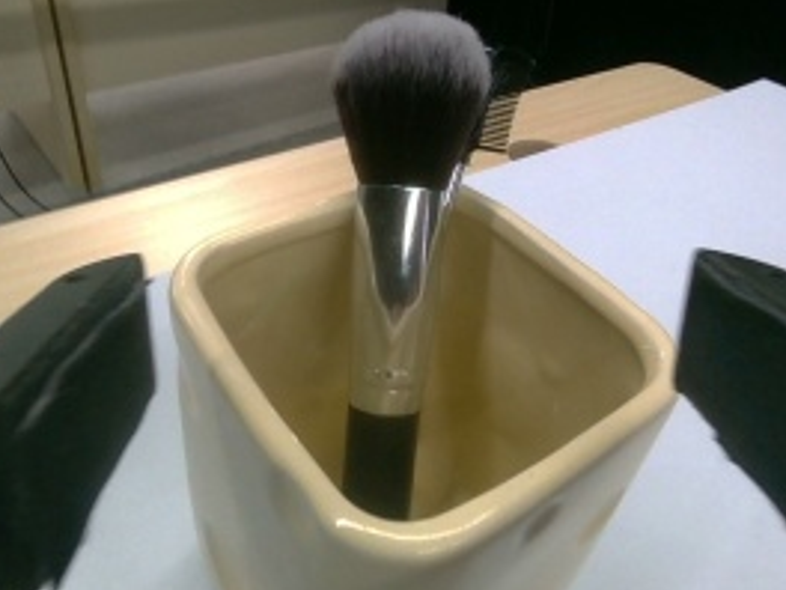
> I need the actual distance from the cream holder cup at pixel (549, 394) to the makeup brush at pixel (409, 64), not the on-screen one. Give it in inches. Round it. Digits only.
3
